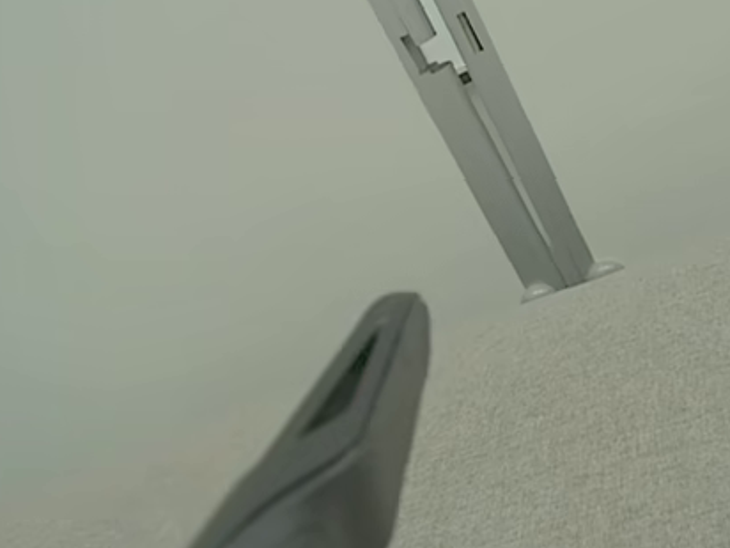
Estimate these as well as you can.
Question: Farther one, the point at 303,203 or the point at 206,438?
[1] the point at 303,203
[2] the point at 206,438
Answer: [1]

Question: Tell me the distance from the viewpoint to the point at 119,121.
[1] 48.6 centimeters
[2] 15.3 centimeters
[3] 86.7 centimeters
[4] 27.3 centimeters
Answer: [3]

Question: For my depth test, please say which of the point at 569,362 and the point at 560,48 is the farther object.
[1] the point at 560,48
[2] the point at 569,362
Answer: [1]

Question: Check if the point at 497,451 is closer to camera than the point at 631,91.
[1] No
[2] Yes
Answer: [2]

Question: How much distance lies between the point at 497,451 and the point at 631,91, point to point?
[1] 43.4 centimeters
[2] 17.1 centimeters
[3] 27.2 centimeters
[4] 10.7 centimeters
Answer: [1]

